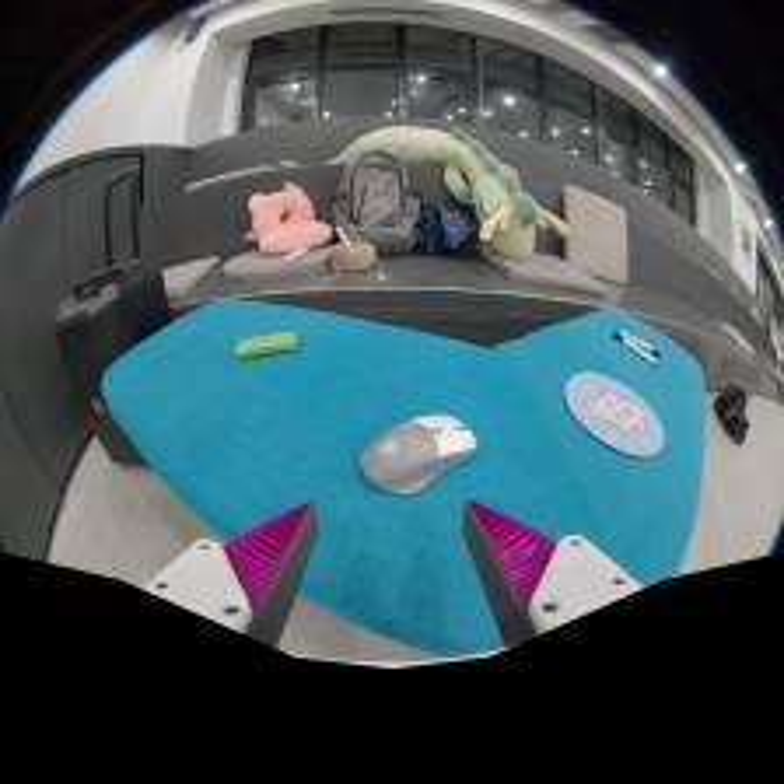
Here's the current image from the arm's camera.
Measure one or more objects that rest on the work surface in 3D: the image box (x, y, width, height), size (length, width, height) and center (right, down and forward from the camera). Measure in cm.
1. gray computer mouse: [360, 416, 116, 78], [11.6, 5.7, 3.7], [3.0, 6.2, 30.6] cm

